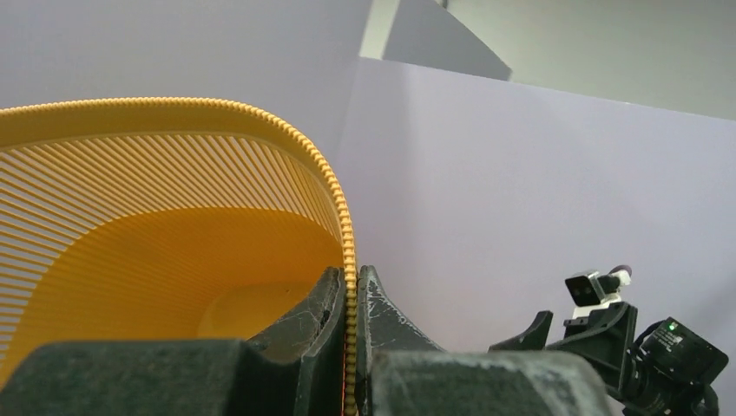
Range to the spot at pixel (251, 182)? 19.9 centimeters.
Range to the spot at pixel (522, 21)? 181.0 centimeters.
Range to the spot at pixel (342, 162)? 113.4 centimeters.
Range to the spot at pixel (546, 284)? 82.7 centimeters.
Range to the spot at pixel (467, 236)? 91.9 centimeters.
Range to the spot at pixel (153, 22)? 64.3 centimeters.
